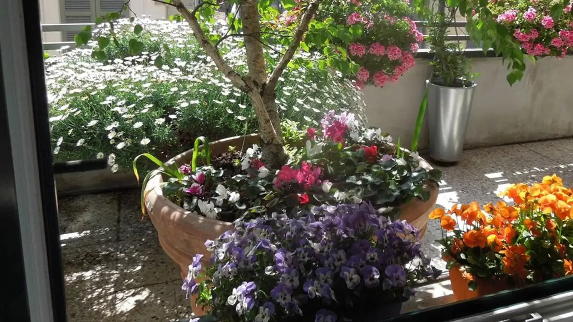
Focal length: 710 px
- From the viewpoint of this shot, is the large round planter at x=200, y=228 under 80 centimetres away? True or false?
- False.
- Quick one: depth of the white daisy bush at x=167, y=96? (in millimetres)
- It's about 3179 millimetres away.
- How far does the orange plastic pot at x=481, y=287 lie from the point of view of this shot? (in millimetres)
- Looks like 1719 millimetres.
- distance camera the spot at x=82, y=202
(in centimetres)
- Depth: 315.1 centimetres.
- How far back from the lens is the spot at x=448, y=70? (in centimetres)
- 398.7 centimetres or so.
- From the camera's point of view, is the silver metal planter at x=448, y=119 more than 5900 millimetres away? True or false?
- False.
